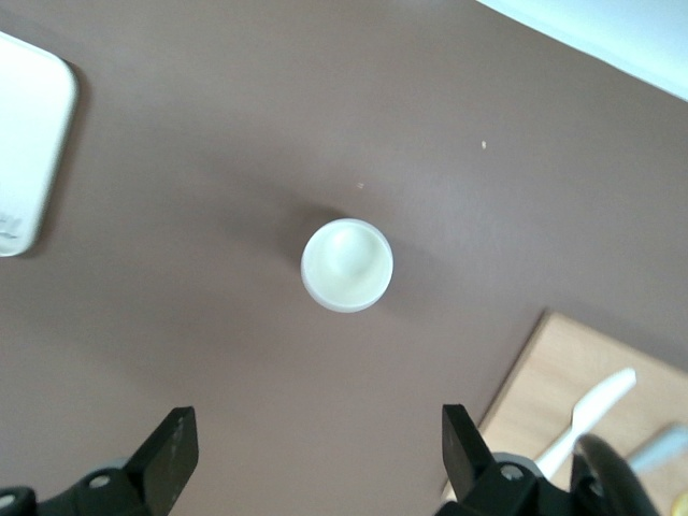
From fingertips to the bamboo cutting board located at x=567, y=357, what's the distance? Measure in millimeters. Roughly is fine. Number only.
Answer: 351
